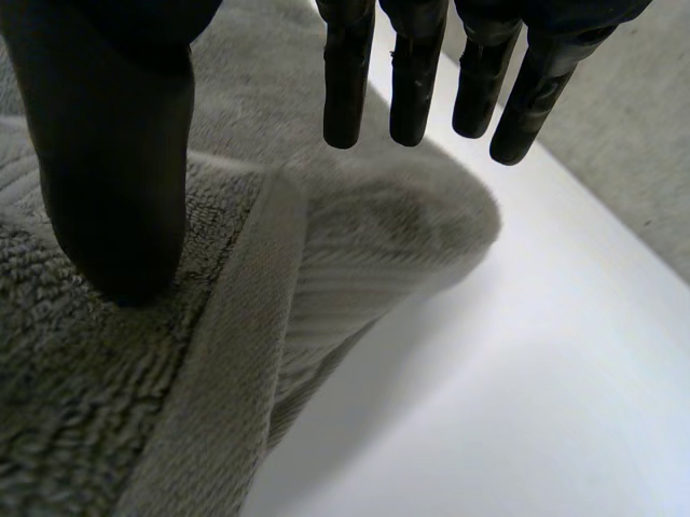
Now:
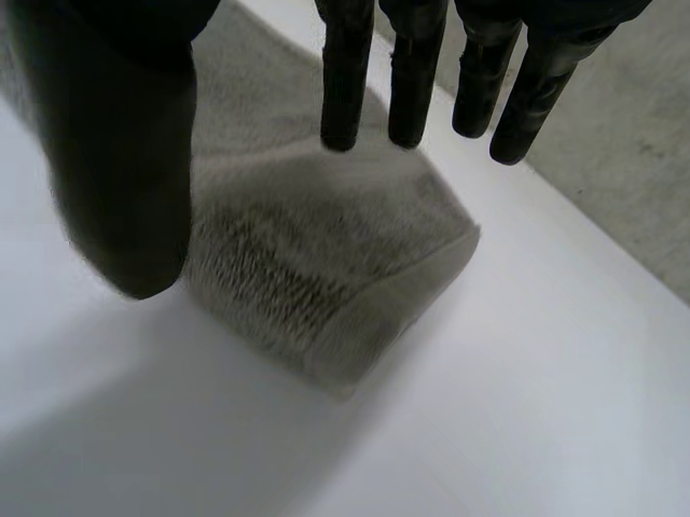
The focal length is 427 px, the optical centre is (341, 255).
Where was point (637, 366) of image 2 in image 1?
out of view
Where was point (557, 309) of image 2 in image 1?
[599, 384]
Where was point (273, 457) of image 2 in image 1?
out of view
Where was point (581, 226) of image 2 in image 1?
[646, 267]
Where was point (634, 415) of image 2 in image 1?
out of view
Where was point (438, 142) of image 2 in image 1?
[465, 154]
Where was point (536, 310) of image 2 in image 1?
[567, 386]
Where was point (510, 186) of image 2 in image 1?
[554, 212]
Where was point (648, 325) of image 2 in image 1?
out of view
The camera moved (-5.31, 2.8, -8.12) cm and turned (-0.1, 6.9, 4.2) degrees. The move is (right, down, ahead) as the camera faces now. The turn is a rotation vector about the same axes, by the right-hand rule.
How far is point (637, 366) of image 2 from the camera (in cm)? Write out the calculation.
In image 1: out of view, so can't triangulate
Estimated depth: about 40.3 cm
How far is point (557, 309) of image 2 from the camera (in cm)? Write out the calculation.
In image 1: (599, 384)
Lens distortion: small
Corrected for the turn = (599, 384) rotated by (0.1, -6.9, -4.2) degrees = (541, 359)
Shift in y = 359 - 309 = 50 px
Pixels from centre = 359 - 255 = 104 px
Depth = (focal length * move down - pixels from centre * move ahead) / shift = (427 * 2.8 - 104 * (-8.12)) / 50 = (1195.6 - (-844.48)) / 50 = 2040.08 / 50 = 40.8 cm
